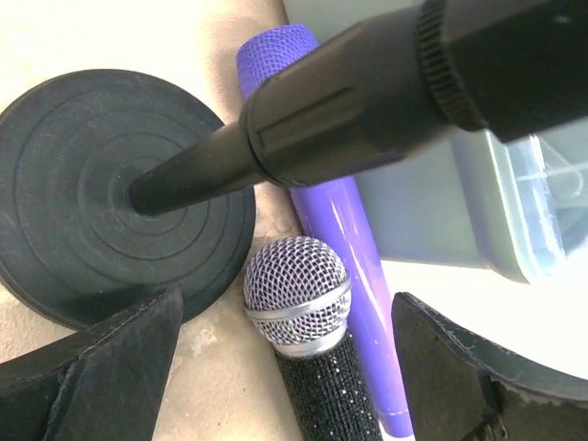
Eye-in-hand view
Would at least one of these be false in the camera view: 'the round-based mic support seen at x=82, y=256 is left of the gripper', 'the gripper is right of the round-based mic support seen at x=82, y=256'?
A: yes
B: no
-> B
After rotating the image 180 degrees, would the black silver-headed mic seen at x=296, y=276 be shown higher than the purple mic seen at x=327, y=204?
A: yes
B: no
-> A
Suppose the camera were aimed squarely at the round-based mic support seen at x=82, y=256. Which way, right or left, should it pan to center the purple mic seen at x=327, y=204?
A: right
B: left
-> A
